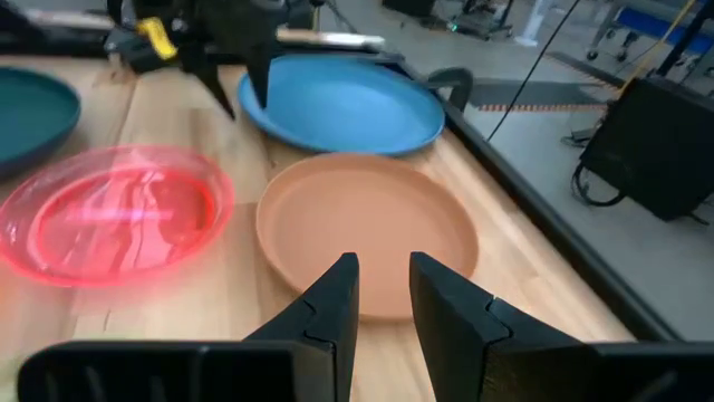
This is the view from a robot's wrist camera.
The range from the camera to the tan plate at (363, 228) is 0.321 metres.
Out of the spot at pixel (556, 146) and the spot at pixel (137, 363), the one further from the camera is the spot at pixel (556, 146).
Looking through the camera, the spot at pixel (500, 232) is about 0.349 metres away.
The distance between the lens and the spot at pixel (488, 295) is 0.076 metres.
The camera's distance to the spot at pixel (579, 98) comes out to 3.060 metres.
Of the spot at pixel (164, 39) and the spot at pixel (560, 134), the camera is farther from the spot at pixel (560, 134).
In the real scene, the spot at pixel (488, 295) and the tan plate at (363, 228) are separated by 0.246 metres, point to point.
